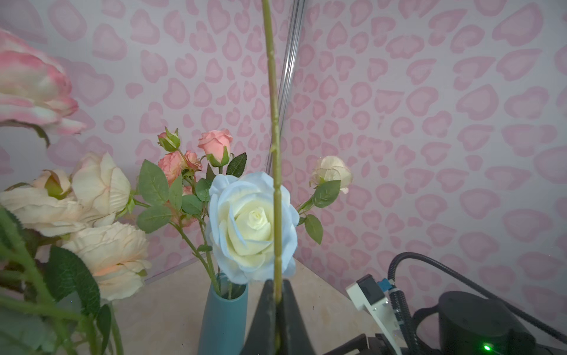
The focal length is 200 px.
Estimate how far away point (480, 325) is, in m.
0.209
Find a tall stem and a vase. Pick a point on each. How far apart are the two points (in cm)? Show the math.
Tall stem: at (278, 289), depth ≈ 8.0 cm
Vase: at (223, 326), depth ≈ 35.5 cm
Offset across the image ≈ 22.8 cm
Depth offset = 35.5 - 8.0 = 27.5 cm
Distance = √(offset across the image² + depth offset²) = √(22.8² + 27.5²) = 35.7 cm
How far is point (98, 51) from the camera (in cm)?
40.1
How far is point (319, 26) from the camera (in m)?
0.698
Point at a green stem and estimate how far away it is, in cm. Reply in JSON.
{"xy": [46, 297], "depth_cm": 11.6}
